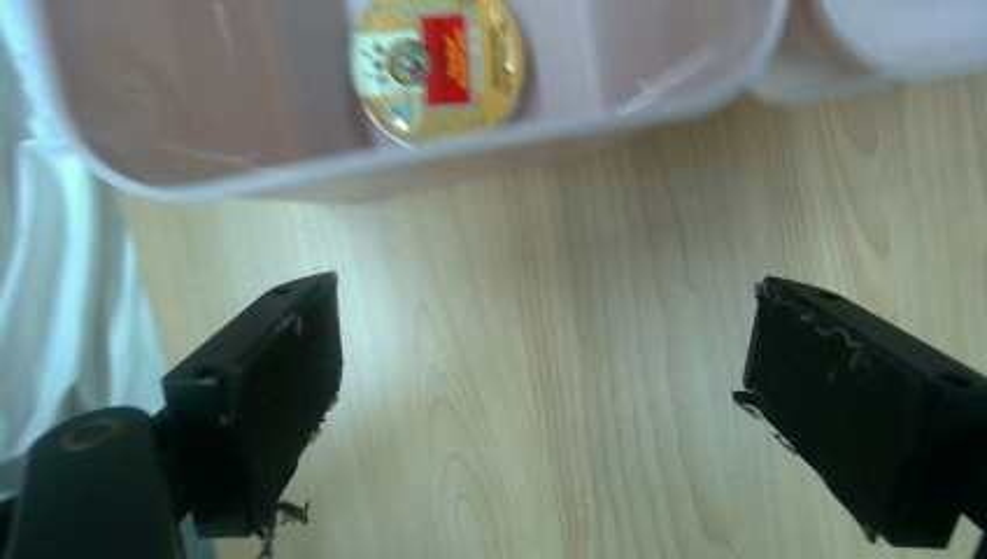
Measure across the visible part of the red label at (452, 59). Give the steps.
Real size ≈ 1.6 cm
Edge pixels: (428, 61), (468, 58)
Apparent size = √((468 - 428)² + (61 - 58)²) = 40 px
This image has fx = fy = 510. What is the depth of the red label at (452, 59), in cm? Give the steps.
Depth = focal length · real size / apparent size = 510 · 1.6 / 40 = 20.4 cm
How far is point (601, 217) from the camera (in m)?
0.237
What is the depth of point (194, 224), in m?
0.234
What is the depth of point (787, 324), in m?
0.085
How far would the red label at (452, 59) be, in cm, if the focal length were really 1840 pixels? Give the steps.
Depth = focal length · real size / apparent size = 1840 · 1.6 / 40 = 73.6 cm
